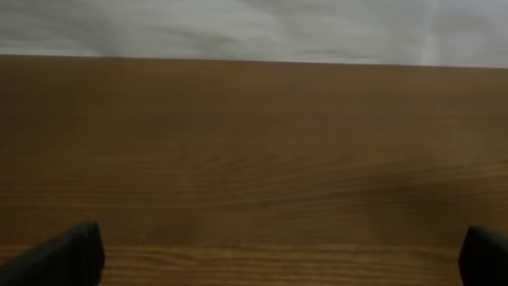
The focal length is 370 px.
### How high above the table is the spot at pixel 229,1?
10.1 cm

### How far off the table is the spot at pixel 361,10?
9.4 cm

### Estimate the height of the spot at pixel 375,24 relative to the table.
7.0 cm

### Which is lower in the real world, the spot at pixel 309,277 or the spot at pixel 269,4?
The spot at pixel 309,277

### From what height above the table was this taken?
25.4 cm

